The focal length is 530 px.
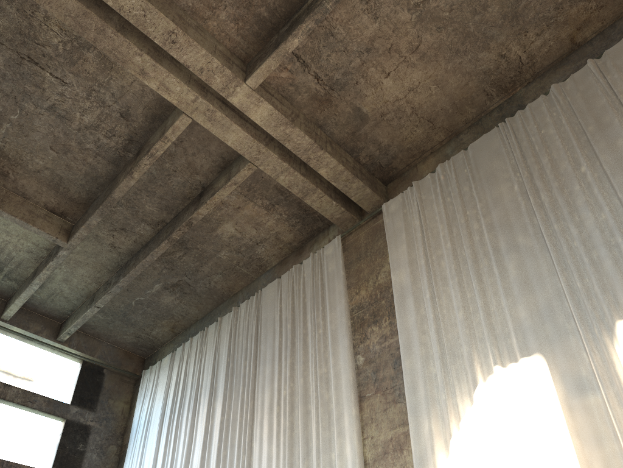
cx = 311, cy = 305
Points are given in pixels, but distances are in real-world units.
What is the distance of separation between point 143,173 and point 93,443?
7777mm

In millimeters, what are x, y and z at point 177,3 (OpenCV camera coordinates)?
(-2005, -4522, 7991)

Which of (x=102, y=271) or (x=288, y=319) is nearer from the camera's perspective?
(x=288, y=319)

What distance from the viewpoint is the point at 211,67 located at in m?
8.22

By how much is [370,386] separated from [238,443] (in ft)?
10.5

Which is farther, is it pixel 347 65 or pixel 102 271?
pixel 102 271

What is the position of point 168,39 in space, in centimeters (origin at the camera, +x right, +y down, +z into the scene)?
(-210, -392, 788)

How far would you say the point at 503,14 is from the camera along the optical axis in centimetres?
816

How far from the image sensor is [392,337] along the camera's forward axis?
884 centimetres

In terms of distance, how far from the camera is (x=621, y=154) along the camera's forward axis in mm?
7010

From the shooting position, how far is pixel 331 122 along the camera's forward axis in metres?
9.63

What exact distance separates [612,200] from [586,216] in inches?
13.6

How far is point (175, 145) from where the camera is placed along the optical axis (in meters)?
9.98

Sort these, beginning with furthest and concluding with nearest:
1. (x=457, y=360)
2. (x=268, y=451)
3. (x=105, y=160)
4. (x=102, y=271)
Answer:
(x=102, y=271) → (x=105, y=160) → (x=268, y=451) → (x=457, y=360)

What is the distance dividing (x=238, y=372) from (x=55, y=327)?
19.8 ft

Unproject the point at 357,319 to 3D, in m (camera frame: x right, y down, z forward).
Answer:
(0.83, 0.23, 9.68)

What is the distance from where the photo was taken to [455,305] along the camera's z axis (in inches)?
310

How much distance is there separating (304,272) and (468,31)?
5312 millimetres

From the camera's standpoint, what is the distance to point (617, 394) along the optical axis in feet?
19.0

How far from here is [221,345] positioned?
12557 mm

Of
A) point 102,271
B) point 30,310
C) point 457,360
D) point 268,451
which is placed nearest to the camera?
point 457,360

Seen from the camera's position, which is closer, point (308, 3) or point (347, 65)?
point (308, 3)

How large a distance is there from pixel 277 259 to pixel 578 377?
7.70 meters
